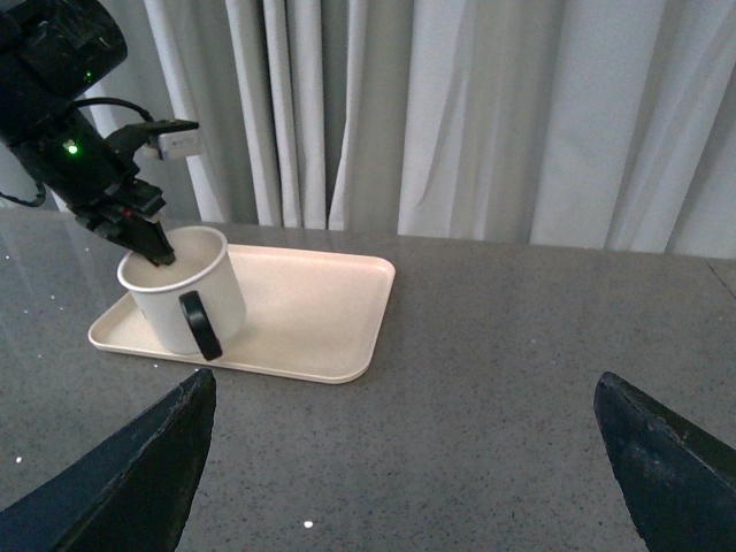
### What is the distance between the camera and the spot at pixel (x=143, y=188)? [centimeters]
37.3cm

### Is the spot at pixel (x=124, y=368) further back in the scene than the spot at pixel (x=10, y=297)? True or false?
False

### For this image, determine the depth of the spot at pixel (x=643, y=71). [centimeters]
49.1cm

